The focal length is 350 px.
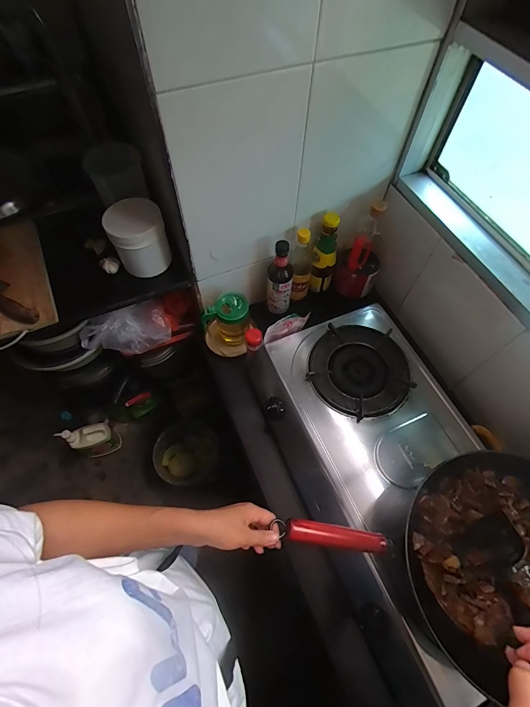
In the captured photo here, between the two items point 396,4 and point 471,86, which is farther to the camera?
point 471,86

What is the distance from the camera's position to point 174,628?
0.327m

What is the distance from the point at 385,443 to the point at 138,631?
0.575 meters

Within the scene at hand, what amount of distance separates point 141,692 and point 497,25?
0.979m

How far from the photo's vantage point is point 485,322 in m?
0.748

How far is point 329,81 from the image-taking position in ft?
1.943

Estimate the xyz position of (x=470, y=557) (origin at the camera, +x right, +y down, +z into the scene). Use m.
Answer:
(0.329, 0.325, 0.558)

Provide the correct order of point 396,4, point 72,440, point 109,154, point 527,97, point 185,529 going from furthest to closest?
point 72,440 > point 109,154 > point 527,97 > point 396,4 > point 185,529

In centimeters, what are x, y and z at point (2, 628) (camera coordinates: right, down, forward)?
(-16.7, 17.5, 22.2)

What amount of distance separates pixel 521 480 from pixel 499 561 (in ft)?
0.503

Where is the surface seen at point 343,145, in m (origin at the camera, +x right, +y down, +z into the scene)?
(0.161, -0.427, 0.718)

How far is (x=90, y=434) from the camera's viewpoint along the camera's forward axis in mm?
1336

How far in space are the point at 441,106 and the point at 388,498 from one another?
80.2cm

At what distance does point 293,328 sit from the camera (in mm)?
851

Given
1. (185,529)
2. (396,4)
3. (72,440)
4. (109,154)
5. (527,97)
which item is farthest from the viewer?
(72,440)

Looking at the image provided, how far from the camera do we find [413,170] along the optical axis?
2.701ft

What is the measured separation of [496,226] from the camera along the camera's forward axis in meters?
0.745

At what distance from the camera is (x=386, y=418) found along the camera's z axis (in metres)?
0.753

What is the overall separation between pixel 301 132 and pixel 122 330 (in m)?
0.633

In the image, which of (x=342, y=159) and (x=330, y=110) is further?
(x=342, y=159)

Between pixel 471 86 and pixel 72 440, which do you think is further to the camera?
pixel 72 440

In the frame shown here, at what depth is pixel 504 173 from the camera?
27.46 inches

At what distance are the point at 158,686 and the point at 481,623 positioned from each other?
53.5 cm
